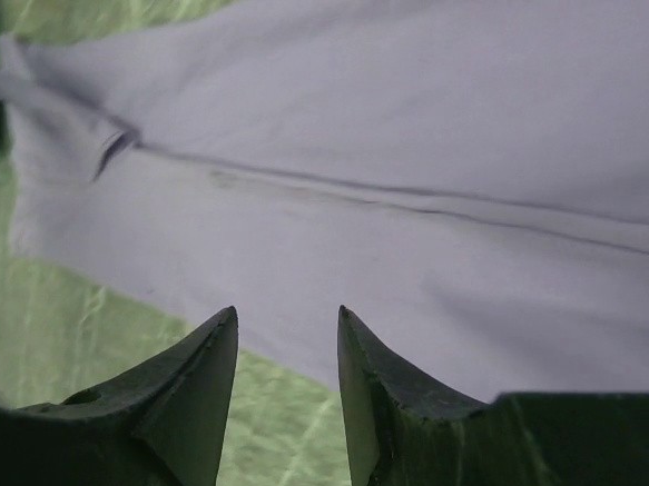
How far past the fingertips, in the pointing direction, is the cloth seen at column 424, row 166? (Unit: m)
0.088 meters forward.
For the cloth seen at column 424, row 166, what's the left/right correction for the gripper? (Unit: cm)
Roughly 6.3 centimeters right for the cloth seen at column 424, row 166.
